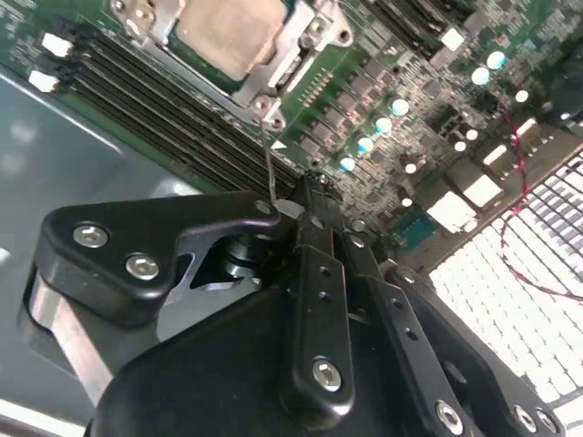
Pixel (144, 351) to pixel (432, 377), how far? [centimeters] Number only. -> 6
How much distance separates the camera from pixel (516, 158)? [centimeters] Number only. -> 19
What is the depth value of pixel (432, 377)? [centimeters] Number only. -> 7
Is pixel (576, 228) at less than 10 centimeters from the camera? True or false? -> false
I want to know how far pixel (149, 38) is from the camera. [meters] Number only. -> 0.18
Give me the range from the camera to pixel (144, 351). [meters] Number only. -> 0.06
